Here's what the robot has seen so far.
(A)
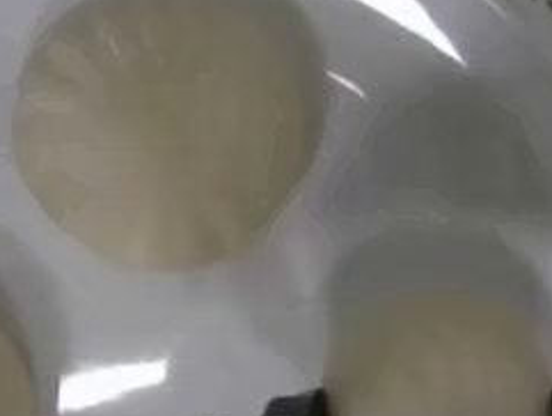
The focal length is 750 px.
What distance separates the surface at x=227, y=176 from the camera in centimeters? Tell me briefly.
Roughly 22.2 cm.
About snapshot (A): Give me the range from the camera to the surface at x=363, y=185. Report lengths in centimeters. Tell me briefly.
Looks like 23.8 cm.
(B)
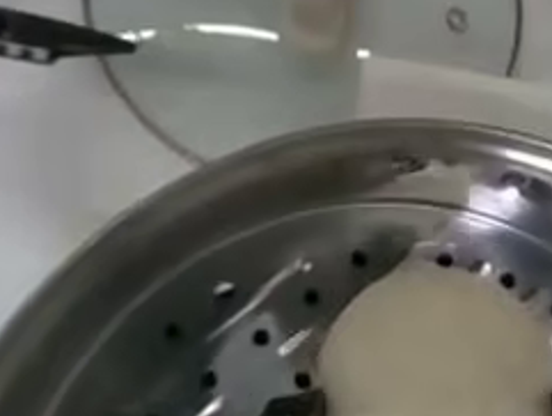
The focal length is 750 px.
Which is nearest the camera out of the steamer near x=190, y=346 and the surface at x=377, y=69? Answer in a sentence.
I'd say the steamer near x=190, y=346.
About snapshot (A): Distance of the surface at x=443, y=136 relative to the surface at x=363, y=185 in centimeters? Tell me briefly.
About 3.0 cm apart.
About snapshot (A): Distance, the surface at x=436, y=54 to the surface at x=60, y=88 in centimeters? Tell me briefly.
Estimated: 10.8 cm.
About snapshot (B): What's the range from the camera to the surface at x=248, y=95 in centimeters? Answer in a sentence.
Its depth is about 47.2 cm.
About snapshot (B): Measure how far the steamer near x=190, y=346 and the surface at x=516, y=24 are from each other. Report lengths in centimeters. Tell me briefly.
~32.9 cm
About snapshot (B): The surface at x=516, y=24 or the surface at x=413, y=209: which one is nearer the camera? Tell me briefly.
The surface at x=413, y=209, by the look of it.
